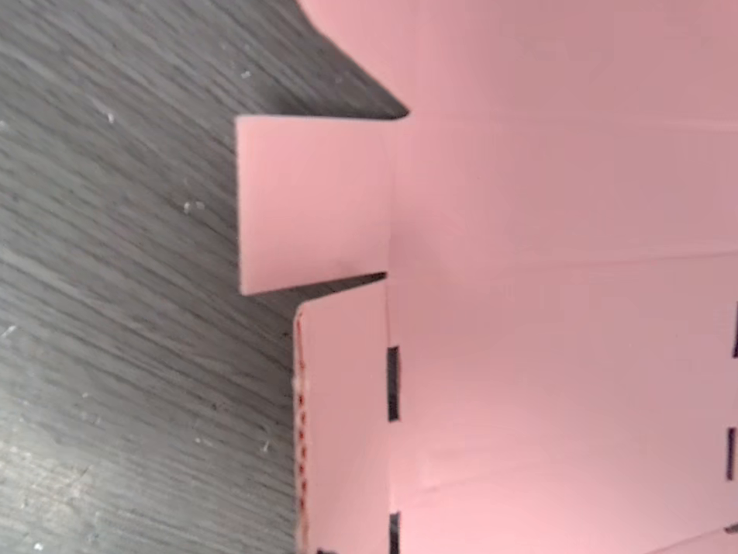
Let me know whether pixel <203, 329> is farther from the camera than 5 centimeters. yes
